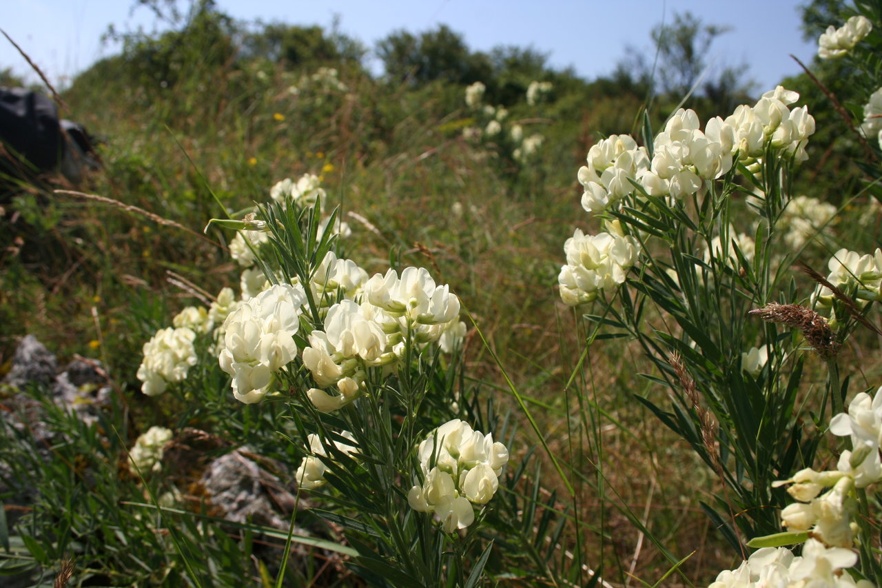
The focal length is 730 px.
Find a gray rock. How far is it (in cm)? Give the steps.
Pixel: (247, 491)
Edge pixels: (207, 466), (289, 519)
Apparent span = √((289 − 207)² + (519 − 466)²) = 98 px
True span ≈ 10.2 cm
Distance = focal length × true span ÷ apparent span = 730 × 10.2 ÷ 98 = 76.0 cm
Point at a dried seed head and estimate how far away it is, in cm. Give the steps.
Pixel: (803, 324)
Edge pixels: (765, 305), (838, 345)
Apparent span = √((838 − 765)² + (345 − 305)²) = 83 px
True span ≈ 3.8 cm
Distance = focal length × true span ÷ apparent span = 730 × 3.8 ÷ 83 = 33.4 cm
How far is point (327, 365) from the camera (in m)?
0.325
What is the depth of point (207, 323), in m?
0.647
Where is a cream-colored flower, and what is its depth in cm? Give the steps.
Pixel: (843, 37)
Edge pixels: (818, 54), (869, 21)
Apparent span = √((869 − 818)² + (54 − 21)²) = 61 px
True span ≈ 5.4 cm
Distance = focal length × true span ÷ apparent span = 730 × 5.4 ÷ 61 = 64.6 cm
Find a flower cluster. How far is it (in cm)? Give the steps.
Pixel: (693, 151)
Edge pixels: (582, 185), (809, 116)
Apparent span = √((809 − 582)² + (185 − 116)²) = 237 px
True span ≈ 13.5 cm
Distance = focal length × true span ÷ apparent span = 730 × 13.5 ÷ 237 = 41.6 cm
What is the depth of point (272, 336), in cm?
32.8
